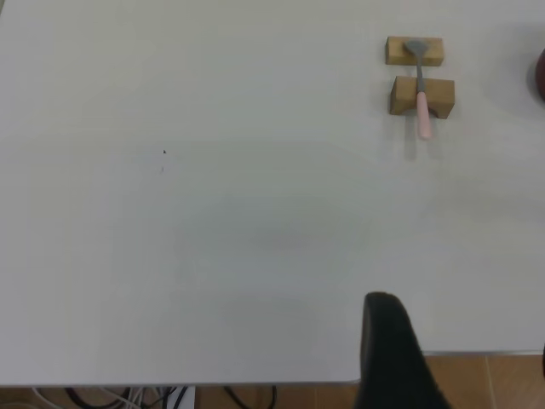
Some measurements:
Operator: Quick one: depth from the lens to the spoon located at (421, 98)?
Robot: 54 centimetres
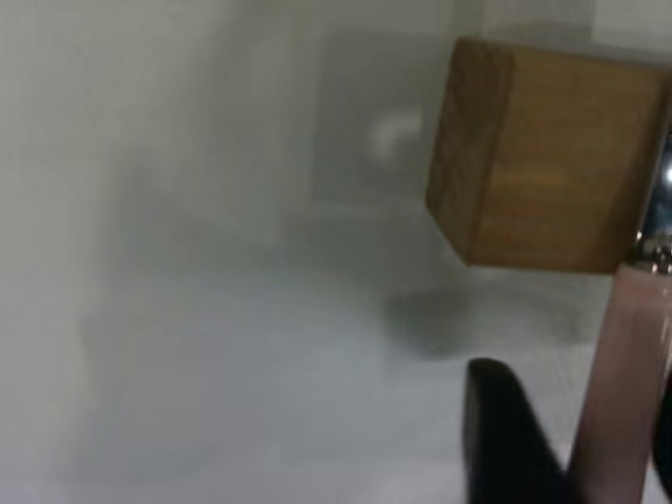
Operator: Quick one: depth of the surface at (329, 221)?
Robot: 14 centimetres
